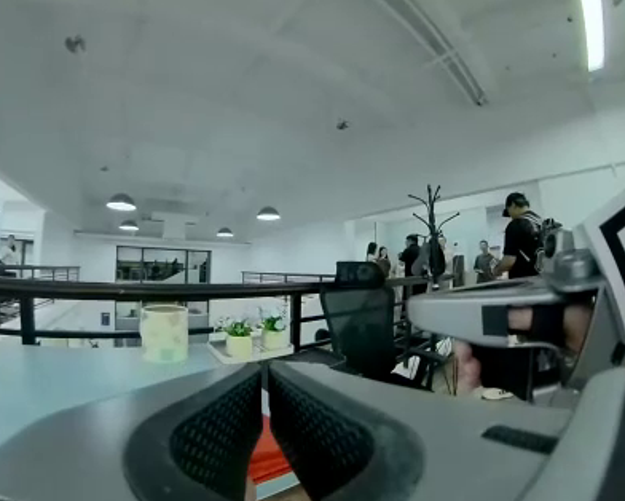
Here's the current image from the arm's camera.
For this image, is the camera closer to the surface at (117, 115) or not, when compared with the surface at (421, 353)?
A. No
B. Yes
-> A.
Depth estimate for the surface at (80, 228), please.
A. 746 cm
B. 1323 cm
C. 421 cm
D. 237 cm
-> C.
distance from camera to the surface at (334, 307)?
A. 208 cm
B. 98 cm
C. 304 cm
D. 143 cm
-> D.
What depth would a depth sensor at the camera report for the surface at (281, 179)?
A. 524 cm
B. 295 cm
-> A.
